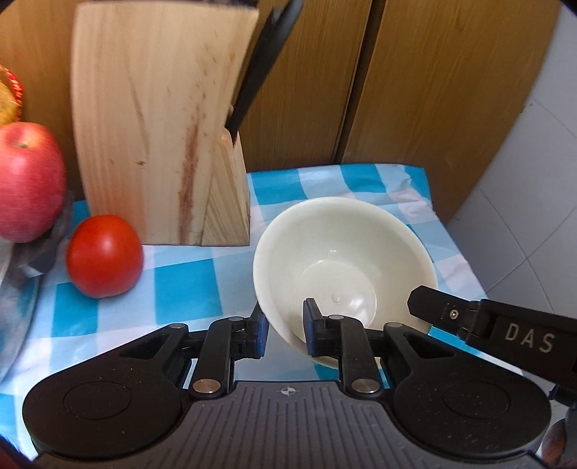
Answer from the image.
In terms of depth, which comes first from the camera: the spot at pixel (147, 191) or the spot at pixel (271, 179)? the spot at pixel (147, 191)
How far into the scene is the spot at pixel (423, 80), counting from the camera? about 25.0 centimeters
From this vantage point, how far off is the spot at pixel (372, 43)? about 20.7 centimeters
